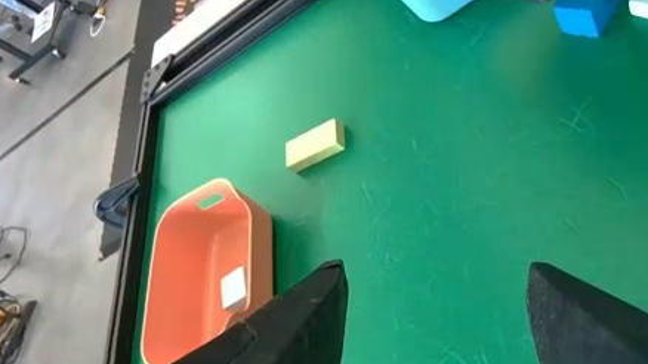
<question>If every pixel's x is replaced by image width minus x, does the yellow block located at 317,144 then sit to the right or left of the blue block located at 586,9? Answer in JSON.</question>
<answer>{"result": "right"}</answer>
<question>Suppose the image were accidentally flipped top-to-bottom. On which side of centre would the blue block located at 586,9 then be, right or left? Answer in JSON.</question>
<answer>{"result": "right"}</answer>
